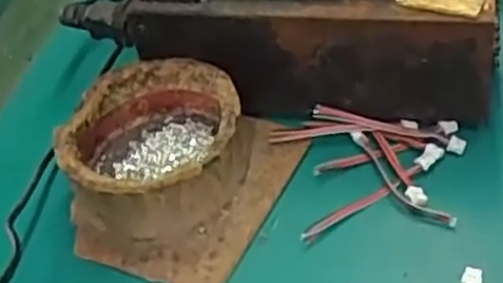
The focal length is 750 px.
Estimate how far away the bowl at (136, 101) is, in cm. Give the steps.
Edge pixels: (55, 155), (240, 98)
Actual span: about 9.3 cm
Span in the image = sqrt((240 - 55)^2 + (155 - 98)^2) = 194 px
Depth = focal length * actual span / span in the image = 750 * 9.3 / 194 = 36.0 cm
